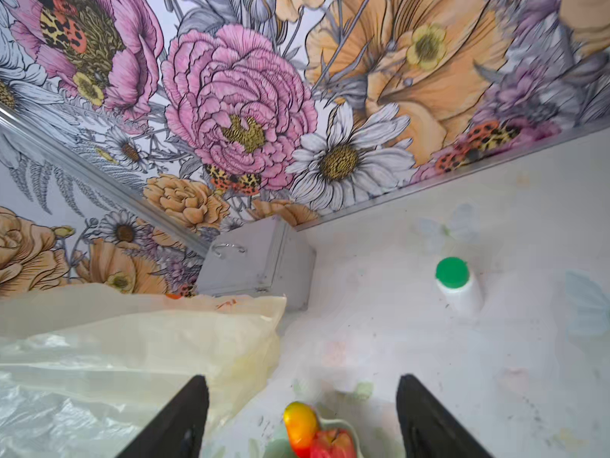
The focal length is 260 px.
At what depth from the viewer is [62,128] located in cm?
65.8

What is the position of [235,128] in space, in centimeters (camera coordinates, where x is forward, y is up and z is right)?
(58.8, 20.9, -15.7)

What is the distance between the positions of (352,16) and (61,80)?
614 mm

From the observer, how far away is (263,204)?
775mm

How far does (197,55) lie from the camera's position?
48.4 centimetres

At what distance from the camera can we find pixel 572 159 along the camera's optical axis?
17.43 inches

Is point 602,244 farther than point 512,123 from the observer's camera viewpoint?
No

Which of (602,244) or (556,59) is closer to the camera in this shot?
(602,244)

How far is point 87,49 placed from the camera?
50.4 centimetres

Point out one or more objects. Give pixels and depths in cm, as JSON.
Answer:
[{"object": "mango", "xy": [299, 422], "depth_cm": 37.1}]

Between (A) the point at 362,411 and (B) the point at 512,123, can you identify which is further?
(B) the point at 512,123

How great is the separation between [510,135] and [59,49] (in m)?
0.89

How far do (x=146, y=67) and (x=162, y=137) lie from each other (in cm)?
15.8

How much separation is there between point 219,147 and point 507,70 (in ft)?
1.89

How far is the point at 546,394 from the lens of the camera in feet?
1.03

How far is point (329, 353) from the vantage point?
51.1 centimetres

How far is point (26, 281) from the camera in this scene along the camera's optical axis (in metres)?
0.59

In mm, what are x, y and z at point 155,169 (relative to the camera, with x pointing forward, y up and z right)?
(727, 154, -421)
